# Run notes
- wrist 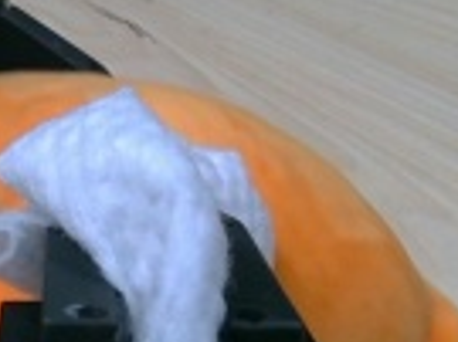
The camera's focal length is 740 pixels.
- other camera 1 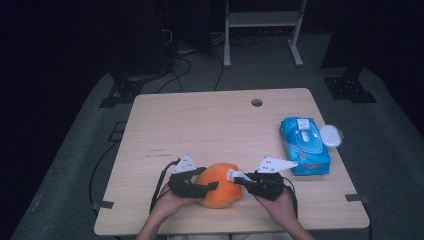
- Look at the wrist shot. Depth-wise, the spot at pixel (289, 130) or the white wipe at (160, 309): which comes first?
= white wipe at (160, 309)
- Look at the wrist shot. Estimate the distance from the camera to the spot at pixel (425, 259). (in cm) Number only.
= 24.5
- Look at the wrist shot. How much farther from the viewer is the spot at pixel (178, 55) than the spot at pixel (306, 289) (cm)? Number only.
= 21.9
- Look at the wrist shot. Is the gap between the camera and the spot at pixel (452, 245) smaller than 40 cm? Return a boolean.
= True
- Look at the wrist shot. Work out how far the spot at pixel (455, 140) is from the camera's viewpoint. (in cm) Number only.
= 29.1
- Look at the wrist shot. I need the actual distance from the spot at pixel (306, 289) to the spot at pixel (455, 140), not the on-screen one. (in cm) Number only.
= 17.6
